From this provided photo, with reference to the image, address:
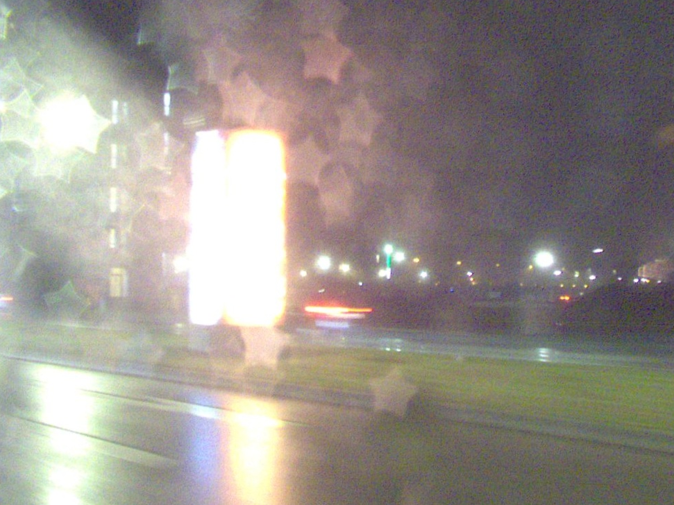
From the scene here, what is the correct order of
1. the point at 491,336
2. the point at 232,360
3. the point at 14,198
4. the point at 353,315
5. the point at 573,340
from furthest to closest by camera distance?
the point at 14,198
the point at 491,336
the point at 573,340
the point at 353,315
the point at 232,360

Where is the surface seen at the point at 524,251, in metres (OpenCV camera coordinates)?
(6.06, -0.02, 22.95)

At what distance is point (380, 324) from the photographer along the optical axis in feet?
62.3

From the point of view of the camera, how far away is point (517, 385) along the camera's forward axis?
8.91 m

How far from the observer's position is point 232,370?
33.2ft

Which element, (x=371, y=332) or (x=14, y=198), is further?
(x=14, y=198)

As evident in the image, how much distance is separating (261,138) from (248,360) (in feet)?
12.5

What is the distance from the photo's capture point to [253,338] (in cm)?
1202

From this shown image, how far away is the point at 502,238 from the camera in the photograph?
909 inches

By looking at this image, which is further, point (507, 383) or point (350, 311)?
point (350, 311)

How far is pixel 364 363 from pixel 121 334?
852 centimetres

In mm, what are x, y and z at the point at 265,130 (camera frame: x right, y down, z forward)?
(-1292, -2123, 12370)

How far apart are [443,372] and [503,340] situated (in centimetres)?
1272

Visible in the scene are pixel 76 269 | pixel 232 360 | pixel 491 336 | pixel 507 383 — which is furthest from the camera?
pixel 76 269

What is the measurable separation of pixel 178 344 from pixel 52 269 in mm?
52058

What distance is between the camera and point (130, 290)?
222 feet

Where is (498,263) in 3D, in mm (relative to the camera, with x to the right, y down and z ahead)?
(5309, 350, 23408)

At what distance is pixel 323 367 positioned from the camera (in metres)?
10.1

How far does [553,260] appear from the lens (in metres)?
22.9

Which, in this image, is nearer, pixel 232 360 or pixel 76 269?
pixel 232 360

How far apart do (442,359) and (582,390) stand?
3590 millimetres

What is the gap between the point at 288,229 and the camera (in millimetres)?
12141

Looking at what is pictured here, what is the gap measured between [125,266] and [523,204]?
5208 centimetres
